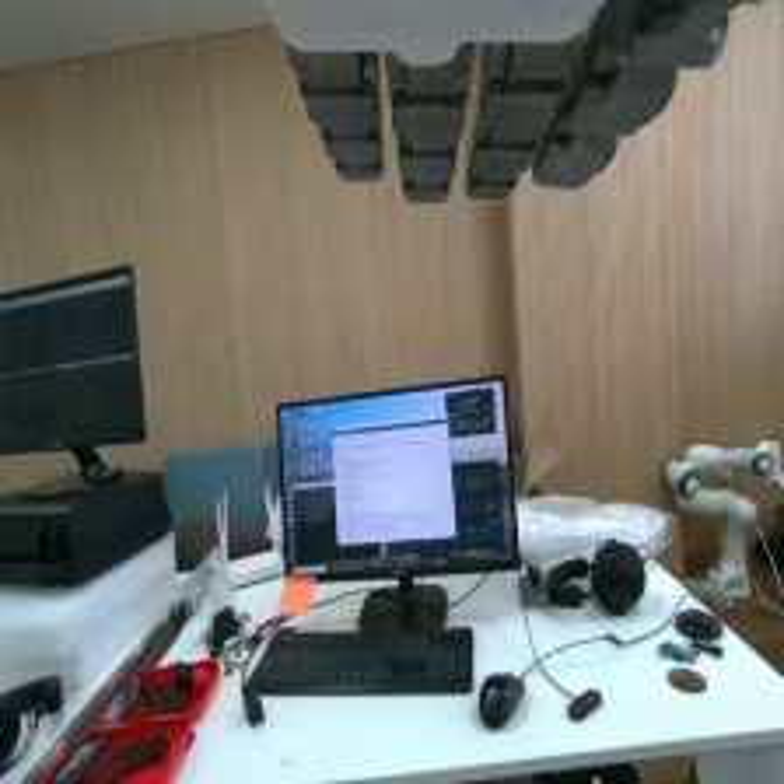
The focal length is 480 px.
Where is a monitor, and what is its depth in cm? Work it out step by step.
Location: (393, 488)
Endpoints: (283, 512), (513, 490)
Apparent size = √((513 - 283)² + (512 - 490)²) = 231 px
Physical size ≈ 53.4 cm
Depth = focal length × physical size / apparent size = 480 × 53.4 / 231 = 111.0 cm
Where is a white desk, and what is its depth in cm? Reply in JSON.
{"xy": [404, 743], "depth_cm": 77.3}
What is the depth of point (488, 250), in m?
2.70
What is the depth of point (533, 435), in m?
2.51
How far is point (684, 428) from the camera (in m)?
2.67
